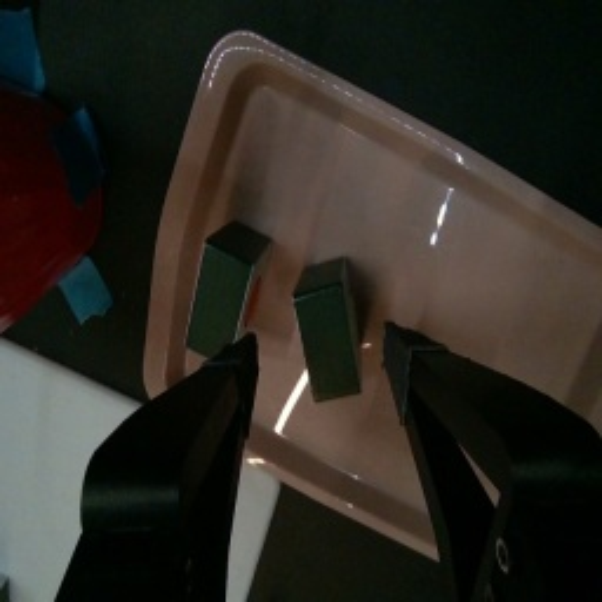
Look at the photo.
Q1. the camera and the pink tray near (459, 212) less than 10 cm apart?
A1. Nope.

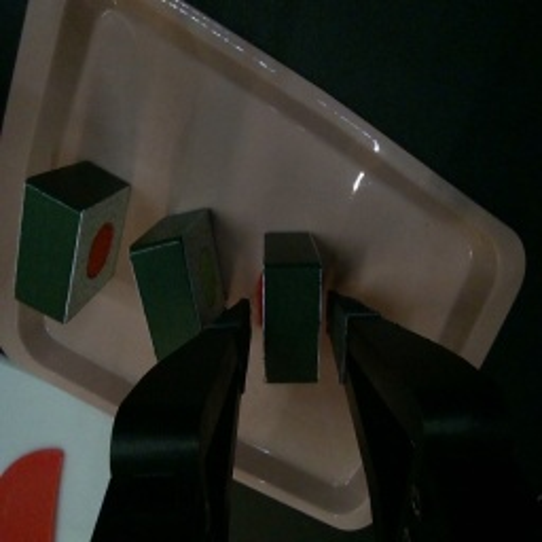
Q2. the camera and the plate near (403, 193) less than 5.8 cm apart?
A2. Nope.

